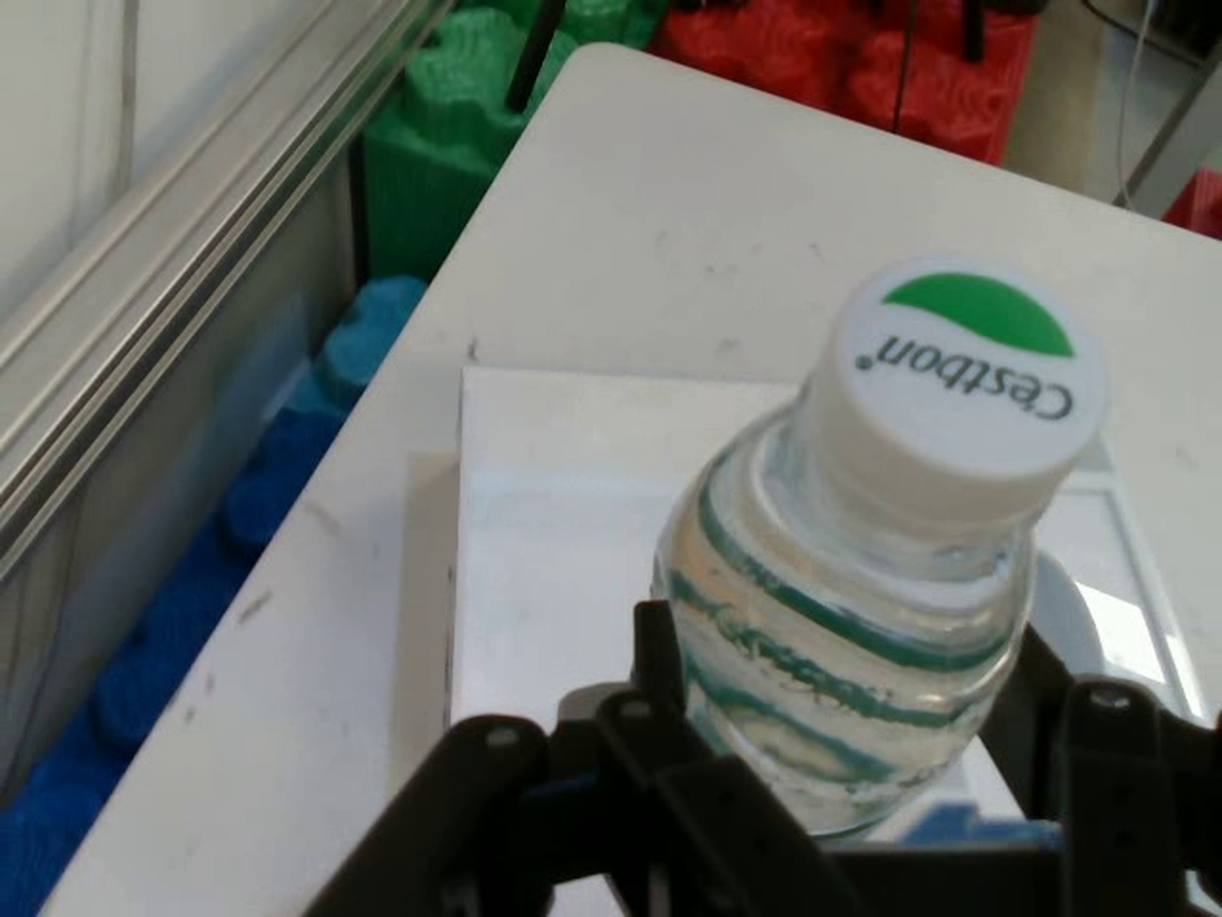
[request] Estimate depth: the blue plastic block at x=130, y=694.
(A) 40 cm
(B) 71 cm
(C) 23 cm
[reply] (B) 71 cm
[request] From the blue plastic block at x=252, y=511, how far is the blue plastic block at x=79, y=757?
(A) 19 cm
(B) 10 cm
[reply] (A) 19 cm
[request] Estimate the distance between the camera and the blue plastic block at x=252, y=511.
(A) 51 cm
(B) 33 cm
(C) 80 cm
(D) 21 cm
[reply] (C) 80 cm
